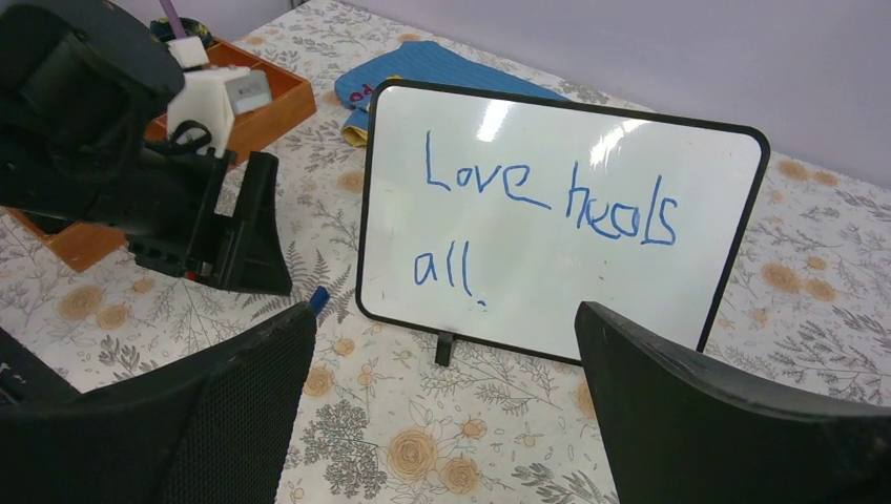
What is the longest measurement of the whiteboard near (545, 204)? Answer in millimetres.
296 mm
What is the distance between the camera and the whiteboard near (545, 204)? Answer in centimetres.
35.7 cm
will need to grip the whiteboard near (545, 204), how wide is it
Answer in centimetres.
20.7 cm
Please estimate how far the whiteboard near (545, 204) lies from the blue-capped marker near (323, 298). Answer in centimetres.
23.3 cm
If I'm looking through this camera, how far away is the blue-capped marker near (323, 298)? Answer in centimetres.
44.6 cm
